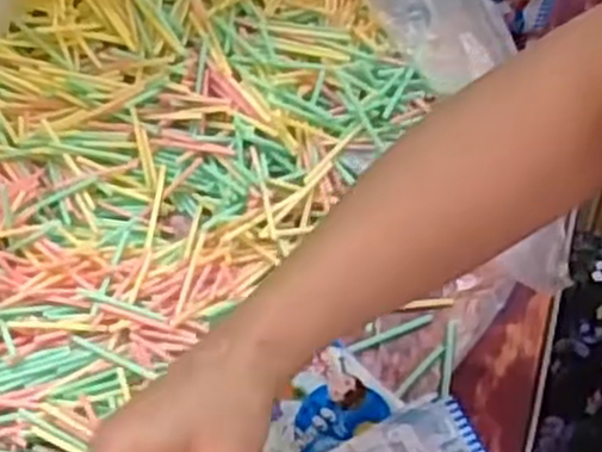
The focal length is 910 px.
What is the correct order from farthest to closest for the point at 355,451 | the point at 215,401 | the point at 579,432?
1. the point at 579,432
2. the point at 355,451
3. the point at 215,401

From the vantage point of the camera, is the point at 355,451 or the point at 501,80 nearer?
the point at 501,80

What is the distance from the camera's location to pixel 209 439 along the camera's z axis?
1.286 ft

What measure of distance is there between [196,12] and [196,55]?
0.037 metres

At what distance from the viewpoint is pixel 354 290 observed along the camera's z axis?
42.0cm

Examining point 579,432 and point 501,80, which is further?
point 579,432

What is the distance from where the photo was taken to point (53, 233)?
1.792ft

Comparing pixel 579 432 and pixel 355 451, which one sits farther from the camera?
pixel 579 432

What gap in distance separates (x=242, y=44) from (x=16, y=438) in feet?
0.951

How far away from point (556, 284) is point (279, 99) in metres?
0.199

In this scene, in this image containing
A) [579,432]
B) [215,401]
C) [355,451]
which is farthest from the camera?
[579,432]

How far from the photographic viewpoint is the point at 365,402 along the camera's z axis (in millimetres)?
537

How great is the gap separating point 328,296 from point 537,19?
347 millimetres

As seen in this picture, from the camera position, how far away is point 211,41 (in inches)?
23.81

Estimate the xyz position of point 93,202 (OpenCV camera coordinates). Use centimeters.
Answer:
(-13.5, -1.5, 57.7)

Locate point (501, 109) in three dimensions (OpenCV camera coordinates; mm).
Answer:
(87, -53, 420)

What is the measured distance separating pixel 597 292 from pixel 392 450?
22.4cm

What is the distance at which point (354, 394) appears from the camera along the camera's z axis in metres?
0.529

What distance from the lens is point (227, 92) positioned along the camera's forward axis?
0.596m

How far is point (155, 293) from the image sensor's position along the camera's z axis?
540mm

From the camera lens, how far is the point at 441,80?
0.614 meters

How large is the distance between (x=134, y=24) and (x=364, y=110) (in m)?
0.169

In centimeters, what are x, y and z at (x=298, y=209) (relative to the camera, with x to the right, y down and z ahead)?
(-0.3, -1.1, 58.5)
